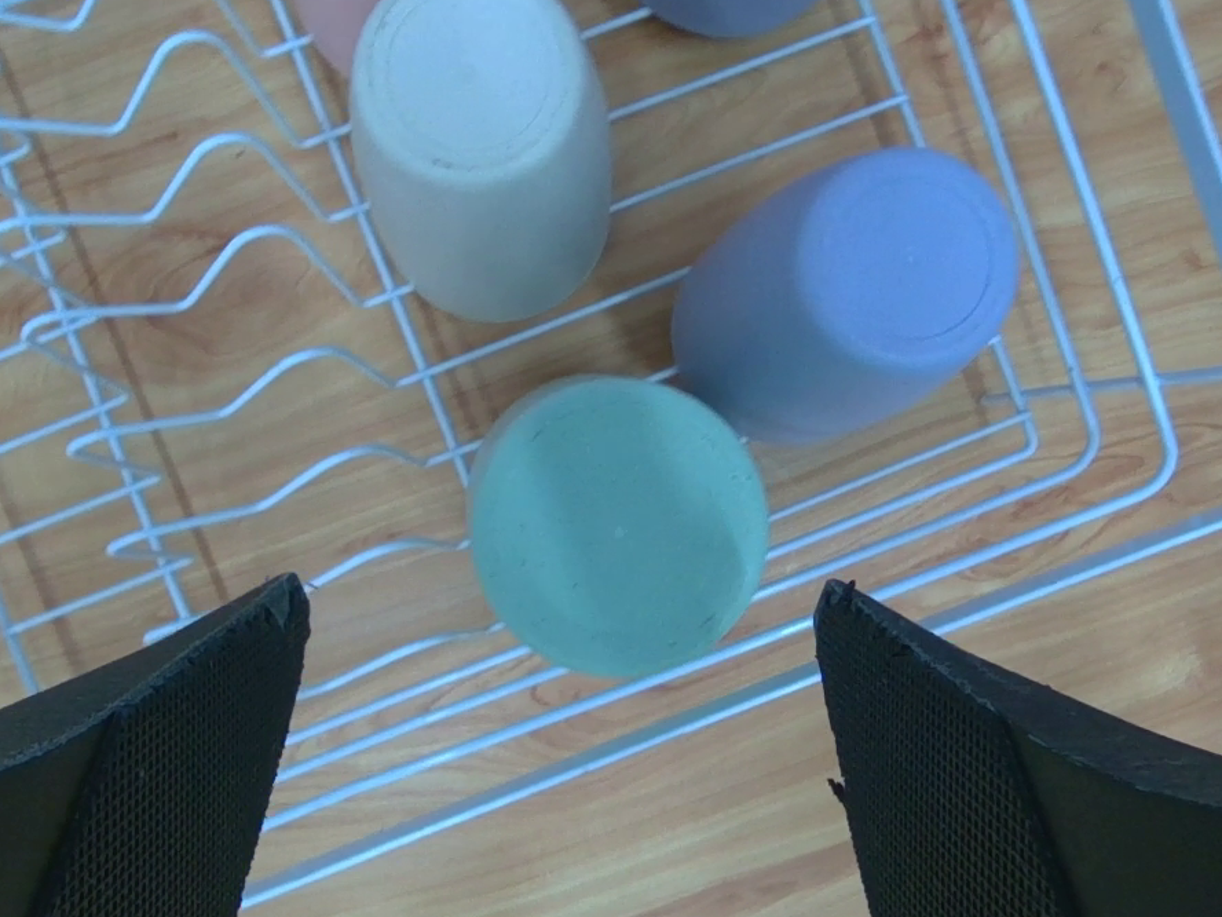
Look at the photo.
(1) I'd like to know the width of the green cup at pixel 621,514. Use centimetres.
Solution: Something like 5.9 centimetres.
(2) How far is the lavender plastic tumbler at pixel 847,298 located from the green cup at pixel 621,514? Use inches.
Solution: About 3.0 inches apart.
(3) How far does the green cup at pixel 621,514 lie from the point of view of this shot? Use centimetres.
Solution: Roughly 17.7 centimetres.
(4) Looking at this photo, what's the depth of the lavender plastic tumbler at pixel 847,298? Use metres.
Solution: About 0.202 metres from the camera.
